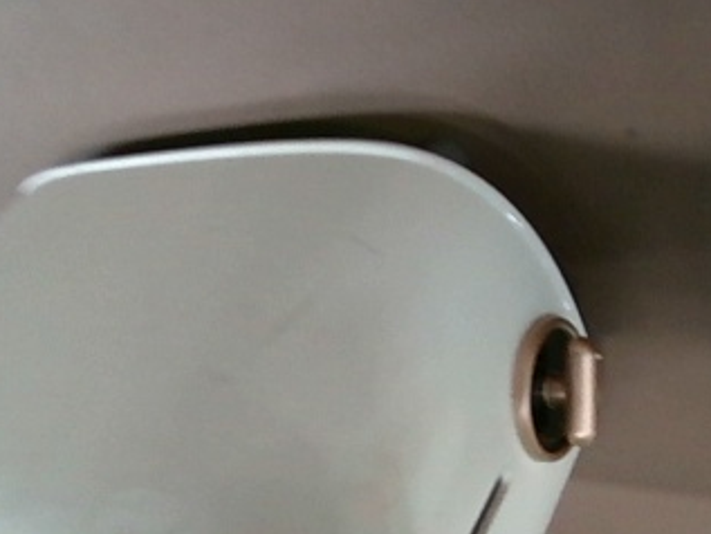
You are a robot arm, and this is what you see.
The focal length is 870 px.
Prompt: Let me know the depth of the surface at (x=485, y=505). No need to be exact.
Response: 20 cm

